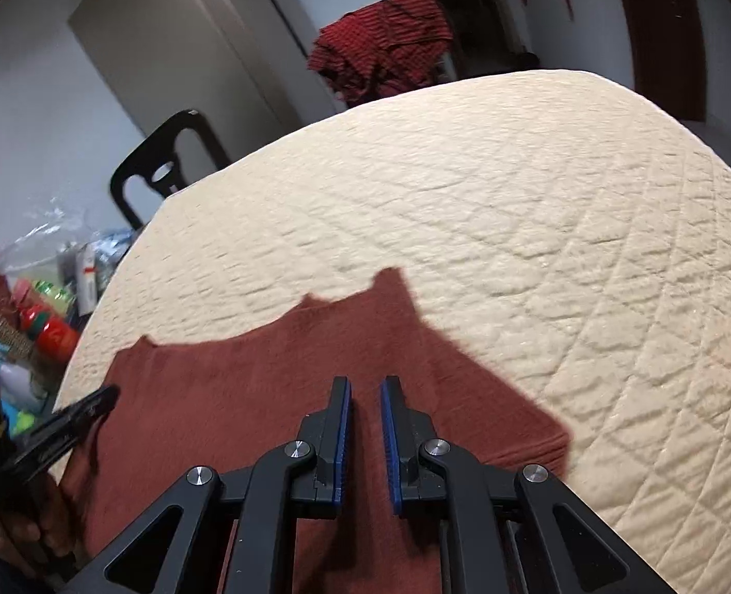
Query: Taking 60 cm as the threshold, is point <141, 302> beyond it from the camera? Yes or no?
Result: no
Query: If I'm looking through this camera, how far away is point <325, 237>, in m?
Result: I'd estimate 0.235 m.
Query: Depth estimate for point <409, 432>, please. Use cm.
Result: Around 8.5 cm.
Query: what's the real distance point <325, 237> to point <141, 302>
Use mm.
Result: I'd say 275 mm.
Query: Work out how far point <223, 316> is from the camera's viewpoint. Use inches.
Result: It's about 9.0 in away.
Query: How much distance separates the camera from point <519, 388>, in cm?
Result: It's roughly 11.4 cm from the lens.
